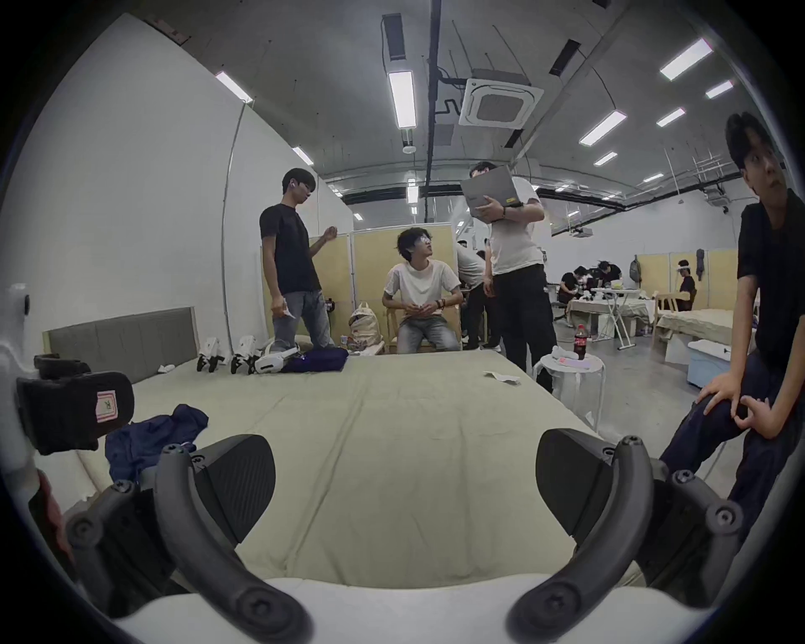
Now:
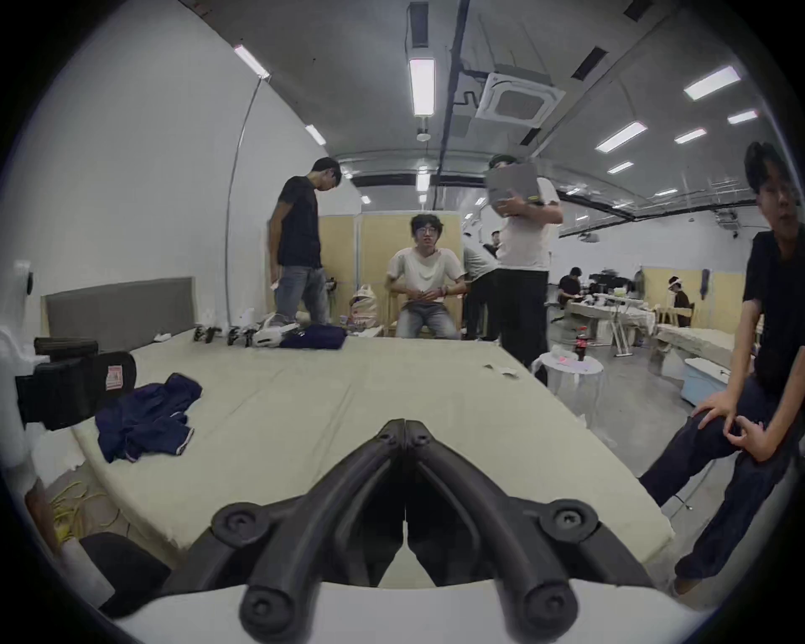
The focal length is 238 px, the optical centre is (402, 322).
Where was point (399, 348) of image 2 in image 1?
[399, 365]
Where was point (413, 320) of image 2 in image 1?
[412, 334]
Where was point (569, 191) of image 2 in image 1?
[557, 189]
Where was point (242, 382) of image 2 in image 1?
[247, 409]
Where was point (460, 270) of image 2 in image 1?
[455, 280]
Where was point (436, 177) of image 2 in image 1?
[425, 188]
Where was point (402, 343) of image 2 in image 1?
[402, 359]
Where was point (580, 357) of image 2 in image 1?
[580, 356]
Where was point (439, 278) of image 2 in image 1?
[435, 290]
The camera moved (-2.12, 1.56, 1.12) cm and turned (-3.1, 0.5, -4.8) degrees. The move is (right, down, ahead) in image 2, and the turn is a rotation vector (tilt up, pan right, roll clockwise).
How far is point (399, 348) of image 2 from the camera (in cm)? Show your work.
Match in image 1: (399, 365)
Lens distortion: small
With the camera's turn undone = (399, 365) rotated by (3.1, -0.5, 4.8) degrees = (394, 351)
Disparity in x = 394 - 399 = -5 px, too small to triangulate
Estimated depth: about 106.5 cm
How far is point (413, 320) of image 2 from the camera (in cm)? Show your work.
Match in image 1: (412, 334)
Lens distortion: small
With the camera's turn undone = (412, 334) rotated by (3.1, -0.5, 4.8) degrees = (409, 322)
Disparity in x = 409 - 413 = -4 px, too small to triangulate
Estimated depth: about 163.3 cm
